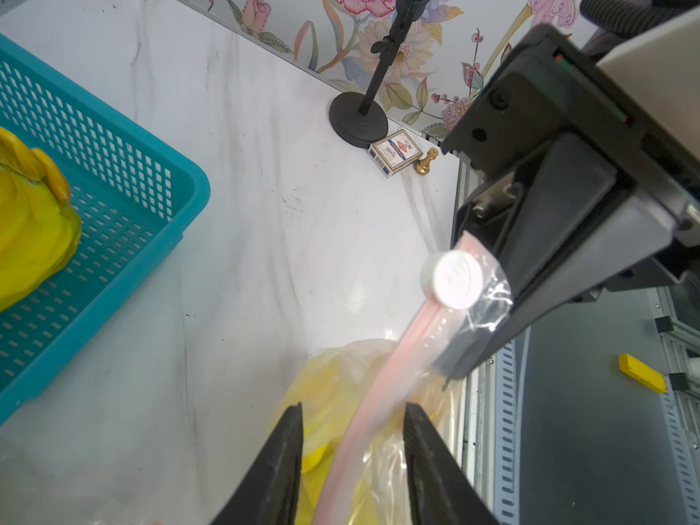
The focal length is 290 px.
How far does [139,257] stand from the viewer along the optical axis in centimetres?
24.3

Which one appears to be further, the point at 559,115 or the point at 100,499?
the point at 100,499

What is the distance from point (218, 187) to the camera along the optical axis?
0.402m

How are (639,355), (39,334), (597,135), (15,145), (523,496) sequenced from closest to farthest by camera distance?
(597,135)
(15,145)
(39,334)
(523,496)
(639,355)

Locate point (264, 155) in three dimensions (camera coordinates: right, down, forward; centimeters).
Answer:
(-13.0, -15.2, 44.6)

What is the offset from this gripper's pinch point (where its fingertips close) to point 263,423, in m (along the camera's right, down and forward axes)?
(-0.094, 0.112, 0.223)

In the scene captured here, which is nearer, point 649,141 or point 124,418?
point 649,141

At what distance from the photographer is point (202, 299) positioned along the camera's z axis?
13.56 inches

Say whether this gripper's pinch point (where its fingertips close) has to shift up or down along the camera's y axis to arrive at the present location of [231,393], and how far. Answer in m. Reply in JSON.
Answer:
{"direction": "down", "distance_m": 0.082}

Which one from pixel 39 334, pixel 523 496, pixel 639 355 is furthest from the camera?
pixel 639 355

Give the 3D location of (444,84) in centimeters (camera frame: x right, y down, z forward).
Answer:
(18.7, -33.1, 57.5)

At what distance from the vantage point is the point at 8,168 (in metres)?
0.230

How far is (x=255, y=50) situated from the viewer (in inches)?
20.52

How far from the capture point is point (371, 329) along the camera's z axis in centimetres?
40.1

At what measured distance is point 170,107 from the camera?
1.382 ft

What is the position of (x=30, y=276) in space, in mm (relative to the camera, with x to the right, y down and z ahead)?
(-260, 11, 243)

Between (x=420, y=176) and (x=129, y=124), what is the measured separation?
0.432 meters

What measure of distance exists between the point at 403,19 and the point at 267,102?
0.782ft

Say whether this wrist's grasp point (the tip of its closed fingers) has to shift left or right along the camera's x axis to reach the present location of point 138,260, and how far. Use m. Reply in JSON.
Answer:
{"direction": "left", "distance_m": 0.173}

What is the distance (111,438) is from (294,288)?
218mm

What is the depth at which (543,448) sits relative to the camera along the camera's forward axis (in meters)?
0.422

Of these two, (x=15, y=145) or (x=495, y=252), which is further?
(x=15, y=145)

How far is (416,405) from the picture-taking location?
91mm

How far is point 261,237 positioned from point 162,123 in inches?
8.10

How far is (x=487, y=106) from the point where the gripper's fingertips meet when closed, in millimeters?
114

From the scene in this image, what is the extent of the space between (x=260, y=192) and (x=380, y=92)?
1.224ft

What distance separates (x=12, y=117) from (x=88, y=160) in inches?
3.69
